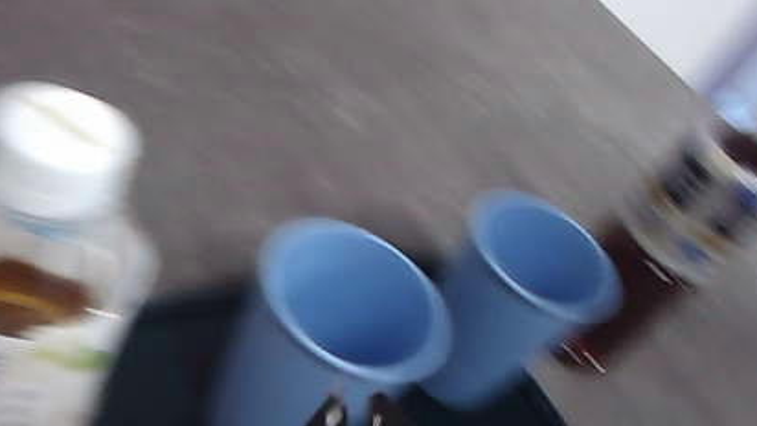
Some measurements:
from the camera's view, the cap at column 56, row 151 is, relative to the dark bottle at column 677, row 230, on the left.
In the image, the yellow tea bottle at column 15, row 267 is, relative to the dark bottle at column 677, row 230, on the left.
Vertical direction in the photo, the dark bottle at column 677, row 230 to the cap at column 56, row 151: up.
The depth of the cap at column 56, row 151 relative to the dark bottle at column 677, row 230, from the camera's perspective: closer.
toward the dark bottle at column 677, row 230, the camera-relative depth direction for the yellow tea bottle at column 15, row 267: farther
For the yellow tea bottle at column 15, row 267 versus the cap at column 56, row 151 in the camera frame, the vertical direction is down.
